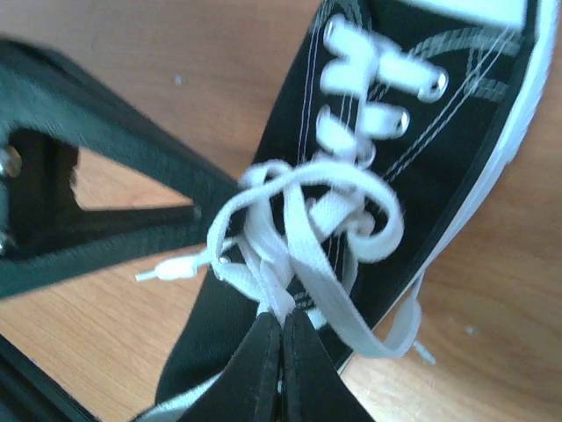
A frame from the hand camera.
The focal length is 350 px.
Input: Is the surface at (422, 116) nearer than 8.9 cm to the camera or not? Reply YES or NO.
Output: NO.
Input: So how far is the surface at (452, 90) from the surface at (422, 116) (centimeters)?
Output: Roughly 1.2 cm in a straight line.
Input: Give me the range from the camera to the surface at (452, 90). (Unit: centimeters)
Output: It's about 11.4 cm away.
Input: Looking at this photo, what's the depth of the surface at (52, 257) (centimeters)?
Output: 9.2 cm from the camera.
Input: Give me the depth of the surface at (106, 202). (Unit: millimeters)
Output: Depth: 218 mm.
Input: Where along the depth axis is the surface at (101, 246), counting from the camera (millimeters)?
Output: The camera is 96 mm from the surface at (101, 246).
